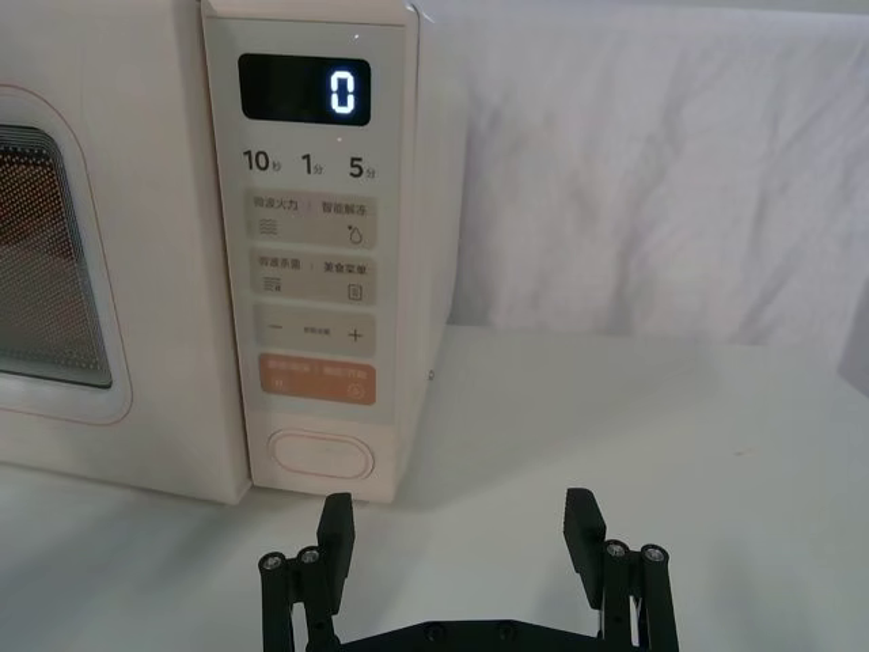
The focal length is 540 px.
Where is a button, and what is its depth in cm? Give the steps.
Pixel: (300, 451)
Edges: (269, 448), (373, 461)
Size in pixels = sqrt((373 - 269)**2 + (461 - 448)**2) = 105 px
Actual size ~ 5.6 cm
Distance = focal length * actual size / size in pixels = 540 * 5.6 / 105 = 28.8 cm
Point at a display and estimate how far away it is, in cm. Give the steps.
Pixel: (285, 88)
Edges: (240, 85), (369, 93)
Size in pixels = sqrt((369 - 240)**2 + (93 - 85)**2) = 129 px
Actual size ~ 5.1 cm
Distance = focal length * actual size / size in pixels = 540 * 5.1 / 129 = 21.3 cm
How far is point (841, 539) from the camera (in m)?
0.306
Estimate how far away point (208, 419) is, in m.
0.282
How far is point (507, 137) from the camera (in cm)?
53.9
